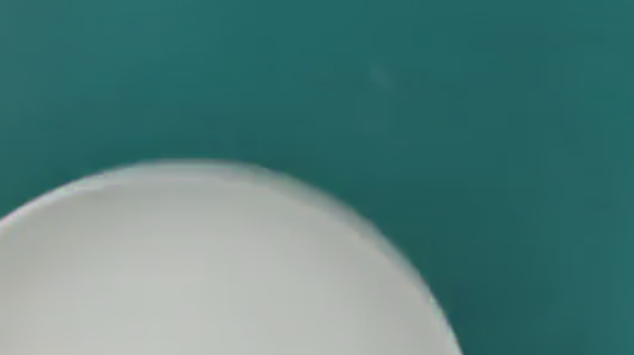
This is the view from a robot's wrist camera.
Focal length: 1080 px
Prompt: Compute the depth of the surface at (296, 341) in camera coordinates. Answer in a sentence.
Response: The surface at (296, 341) lies at roughly 394 millimetres from the camera.

Prompt: Range to the surface at (488, 75)? Tell me briefly.
Response: The scene depth at the surface at (488, 75) is 423 millimetres.

Prompt: Let me check the distance from the surface at (270, 77) to the surface at (543, 77). Answer in a sentence.
Response: The distance of the surface at (270, 77) from the surface at (543, 77) is about 107 millimetres.

Prompt: How much distance separates the camera from the surface at (164, 176)? Tell me briefly.
Response: The surface at (164, 176) is at a depth of 386 millimetres.

Prompt: distance from camera to the surface at (87, 8)? Answer in a sentence.
Response: The distance between the camera and the surface at (87, 8) comes out to 422 millimetres.

Prompt: How far from the camera would you say the surface at (241, 308) is? Tell me briefly.
Response: The scene depth at the surface at (241, 308) is 395 millimetres.

